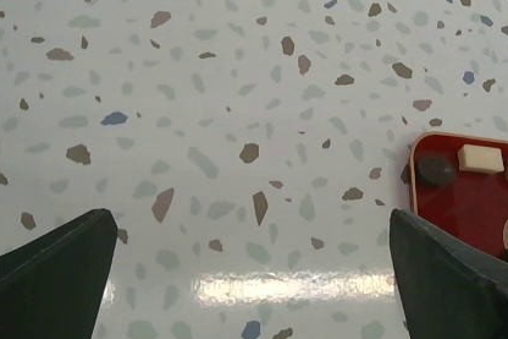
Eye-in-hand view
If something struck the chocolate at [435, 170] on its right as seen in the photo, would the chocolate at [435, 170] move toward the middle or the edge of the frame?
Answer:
the middle
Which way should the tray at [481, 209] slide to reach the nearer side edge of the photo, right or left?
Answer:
right
